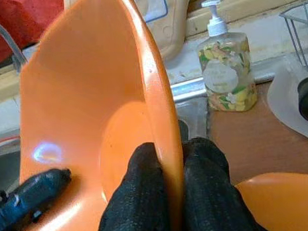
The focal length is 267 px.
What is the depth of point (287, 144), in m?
0.338
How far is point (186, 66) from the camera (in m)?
0.576
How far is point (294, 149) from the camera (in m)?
0.325
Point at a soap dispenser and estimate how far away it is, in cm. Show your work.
Location: (226, 76)
Opposite edges: (199, 59), (249, 51)
Size in pixels = sqrt((249 - 199)^2 + (59 - 51)^2) = 51 px
Physical size: about 8.0 cm
Distance from the camera = focal length * physical size / size in pixels = 267 * 8.0 / 51 = 41.9 cm
